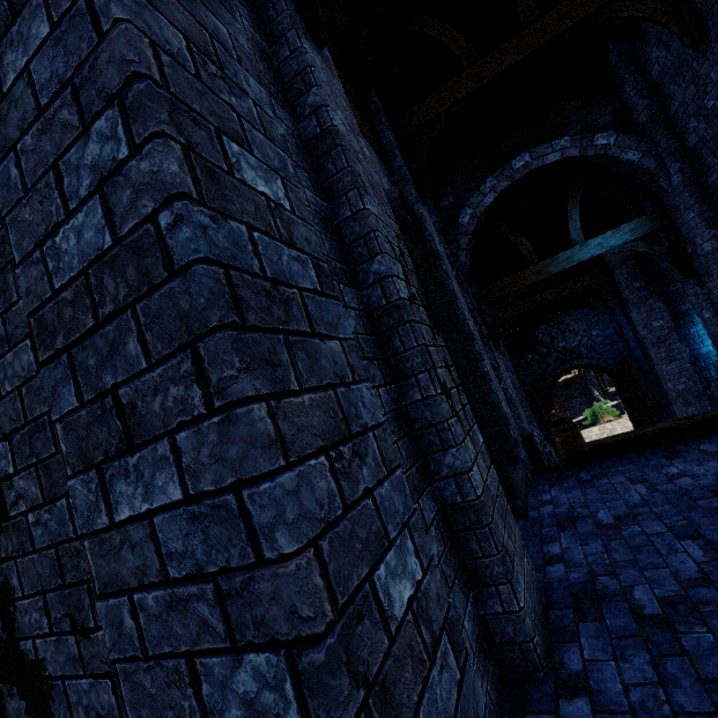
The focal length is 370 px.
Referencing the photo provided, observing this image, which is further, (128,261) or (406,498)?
(406,498)

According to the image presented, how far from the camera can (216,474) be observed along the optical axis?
0.91 metres

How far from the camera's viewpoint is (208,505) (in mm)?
922

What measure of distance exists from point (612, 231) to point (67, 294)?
10585 mm

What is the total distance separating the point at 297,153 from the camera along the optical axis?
109 inches

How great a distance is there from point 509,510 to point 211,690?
2.87 meters

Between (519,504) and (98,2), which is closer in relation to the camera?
(98,2)

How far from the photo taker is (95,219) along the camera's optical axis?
3.57ft

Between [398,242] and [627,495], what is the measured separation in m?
4.01

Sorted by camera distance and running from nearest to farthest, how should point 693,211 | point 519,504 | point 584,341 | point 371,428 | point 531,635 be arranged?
point 371,428
point 531,635
point 519,504
point 693,211
point 584,341

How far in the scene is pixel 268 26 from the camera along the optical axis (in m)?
3.13

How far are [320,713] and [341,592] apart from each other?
228 millimetres

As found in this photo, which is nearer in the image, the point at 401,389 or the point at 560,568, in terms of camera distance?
the point at 401,389

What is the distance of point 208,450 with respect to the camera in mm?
920

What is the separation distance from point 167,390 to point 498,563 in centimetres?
241

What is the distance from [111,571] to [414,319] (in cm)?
223

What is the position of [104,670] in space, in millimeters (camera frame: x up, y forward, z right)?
(-1328, 1567, -1087)

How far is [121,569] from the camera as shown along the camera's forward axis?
41.8 inches

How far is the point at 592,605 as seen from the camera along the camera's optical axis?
111 inches

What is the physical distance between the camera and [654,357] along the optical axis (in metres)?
12.9

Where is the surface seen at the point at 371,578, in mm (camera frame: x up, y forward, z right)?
(-626, 1047, 36)

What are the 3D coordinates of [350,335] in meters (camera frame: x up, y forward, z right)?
(0.10, 1.58, -0.03)

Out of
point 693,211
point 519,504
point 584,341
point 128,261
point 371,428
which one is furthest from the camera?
point 584,341
